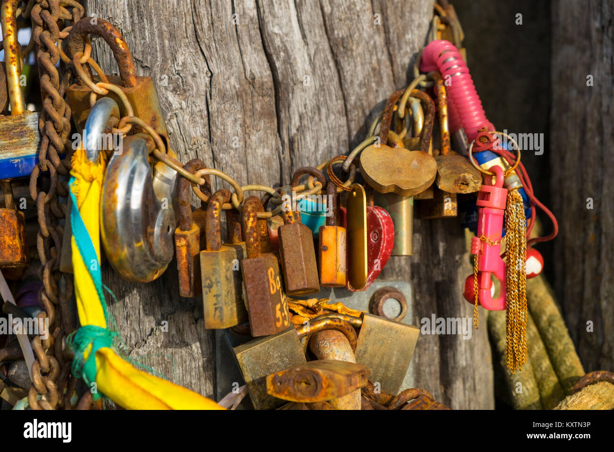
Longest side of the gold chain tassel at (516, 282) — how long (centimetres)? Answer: about 10.4 centimeters
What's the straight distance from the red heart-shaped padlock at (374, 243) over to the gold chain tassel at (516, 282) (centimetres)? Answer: about 8.7 centimeters
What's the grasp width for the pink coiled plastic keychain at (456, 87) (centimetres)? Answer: about 1.6 centimeters
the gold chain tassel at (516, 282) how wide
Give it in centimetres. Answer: about 1.1 centimeters
